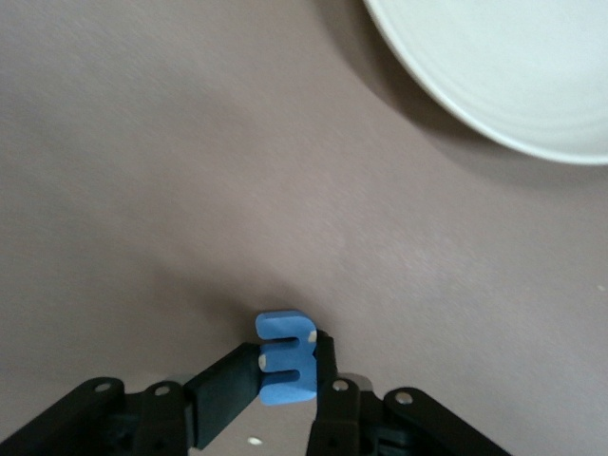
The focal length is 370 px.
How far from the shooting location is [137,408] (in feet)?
0.343

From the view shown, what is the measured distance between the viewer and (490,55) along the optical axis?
14.9 centimetres

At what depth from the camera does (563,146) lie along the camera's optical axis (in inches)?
5.55

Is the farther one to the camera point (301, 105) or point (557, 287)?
point (557, 287)

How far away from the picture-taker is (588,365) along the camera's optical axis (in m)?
0.181

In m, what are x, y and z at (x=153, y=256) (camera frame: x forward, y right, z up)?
(0.141, -0.059, -0.010)

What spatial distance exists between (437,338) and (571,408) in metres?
0.086

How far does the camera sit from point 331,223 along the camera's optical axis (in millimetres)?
151

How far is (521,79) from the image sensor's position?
152 millimetres

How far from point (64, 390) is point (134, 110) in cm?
11.1

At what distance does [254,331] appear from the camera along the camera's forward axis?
0.498ft

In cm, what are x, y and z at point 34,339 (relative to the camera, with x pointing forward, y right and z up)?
(13.8, -10.3, -4.1)

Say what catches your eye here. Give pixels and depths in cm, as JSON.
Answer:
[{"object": "small blue toy letter", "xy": [285, 356], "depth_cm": 14.6}]

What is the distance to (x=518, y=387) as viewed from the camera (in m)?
0.177

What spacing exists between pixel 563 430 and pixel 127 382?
209 mm

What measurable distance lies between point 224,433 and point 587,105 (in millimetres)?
186

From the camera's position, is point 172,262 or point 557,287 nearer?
point 172,262
